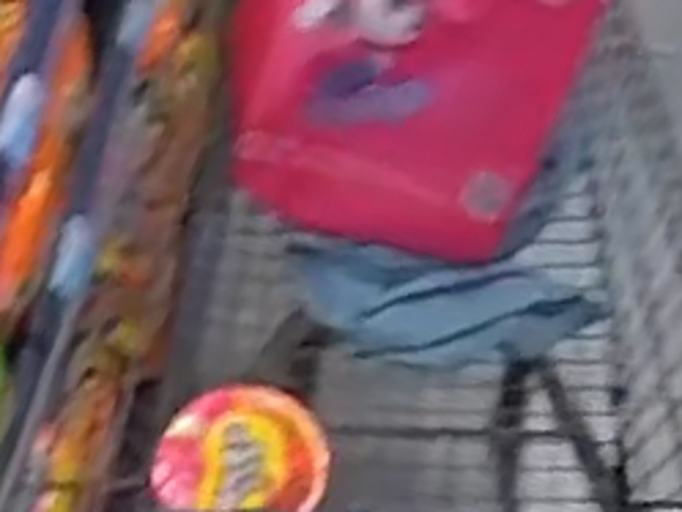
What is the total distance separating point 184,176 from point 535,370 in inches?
21.81

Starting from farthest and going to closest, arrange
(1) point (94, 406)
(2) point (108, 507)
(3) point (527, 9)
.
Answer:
1. (1) point (94, 406)
2. (3) point (527, 9)
3. (2) point (108, 507)

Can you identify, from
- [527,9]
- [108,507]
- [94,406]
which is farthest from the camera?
[94,406]

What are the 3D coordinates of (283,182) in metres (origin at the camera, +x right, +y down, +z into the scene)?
(-0.050, -0.065, 1.368)

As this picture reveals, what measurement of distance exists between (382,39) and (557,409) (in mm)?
359

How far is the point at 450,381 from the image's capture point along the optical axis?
1393mm

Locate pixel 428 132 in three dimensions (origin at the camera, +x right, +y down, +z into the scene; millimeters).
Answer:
(76, -107, 1354)

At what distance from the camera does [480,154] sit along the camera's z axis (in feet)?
4.489

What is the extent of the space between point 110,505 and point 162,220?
0.575 metres

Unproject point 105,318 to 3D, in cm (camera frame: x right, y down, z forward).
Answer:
(-25.3, 6.8, 167.6)

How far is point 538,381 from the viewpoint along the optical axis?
4.563 feet

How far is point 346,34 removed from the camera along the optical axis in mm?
1307

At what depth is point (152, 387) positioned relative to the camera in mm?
1786

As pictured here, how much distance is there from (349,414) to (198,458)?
181mm

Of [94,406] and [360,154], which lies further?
[94,406]

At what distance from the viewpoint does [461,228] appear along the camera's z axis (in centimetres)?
140.7

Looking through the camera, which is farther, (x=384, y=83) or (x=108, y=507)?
(x=384, y=83)

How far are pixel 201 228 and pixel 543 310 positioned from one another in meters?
0.474

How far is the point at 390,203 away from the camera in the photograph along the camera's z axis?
1.388 metres

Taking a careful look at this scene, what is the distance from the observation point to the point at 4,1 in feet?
4.332

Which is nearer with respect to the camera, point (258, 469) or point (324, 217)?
point (258, 469)

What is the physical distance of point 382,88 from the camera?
1.331 meters

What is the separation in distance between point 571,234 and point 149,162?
519 mm
